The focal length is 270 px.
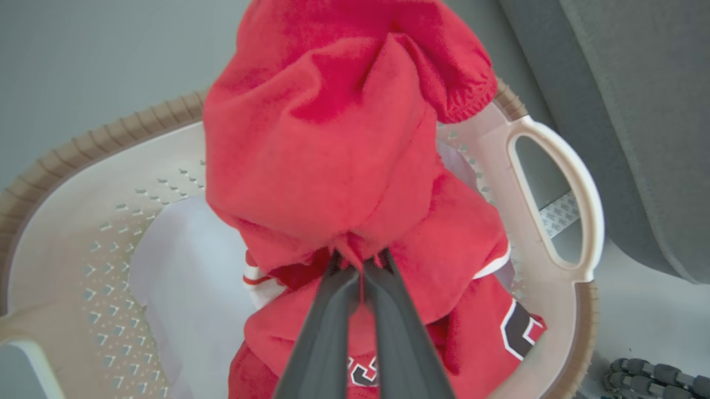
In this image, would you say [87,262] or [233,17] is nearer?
[87,262]

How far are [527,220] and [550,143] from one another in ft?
0.190

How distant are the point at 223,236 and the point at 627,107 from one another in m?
0.386

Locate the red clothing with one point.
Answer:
[322, 138]

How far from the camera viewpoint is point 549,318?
0.184 m

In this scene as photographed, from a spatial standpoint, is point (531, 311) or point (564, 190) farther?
point (564, 190)

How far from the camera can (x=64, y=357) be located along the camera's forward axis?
11.8 centimetres

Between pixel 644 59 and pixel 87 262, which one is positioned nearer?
pixel 87 262

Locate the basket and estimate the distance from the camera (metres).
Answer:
(100, 132), 0.111 metres

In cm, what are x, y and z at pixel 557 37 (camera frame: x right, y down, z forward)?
(21.6, -18.6, 27.7)

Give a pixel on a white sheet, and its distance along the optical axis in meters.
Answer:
(182, 277), 0.205 meters

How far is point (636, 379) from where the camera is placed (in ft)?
0.933

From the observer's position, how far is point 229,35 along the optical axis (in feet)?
0.955

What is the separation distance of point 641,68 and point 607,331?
349mm

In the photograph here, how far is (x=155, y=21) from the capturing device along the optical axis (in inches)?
10.76

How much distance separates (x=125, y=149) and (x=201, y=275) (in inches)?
4.79

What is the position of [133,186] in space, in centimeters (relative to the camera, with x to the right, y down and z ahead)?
(-11.7, -1.3, 13.9)

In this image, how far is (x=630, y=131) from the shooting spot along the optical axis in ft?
0.821

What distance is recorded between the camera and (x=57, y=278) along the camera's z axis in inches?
4.82

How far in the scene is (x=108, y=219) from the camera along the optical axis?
0.143 meters
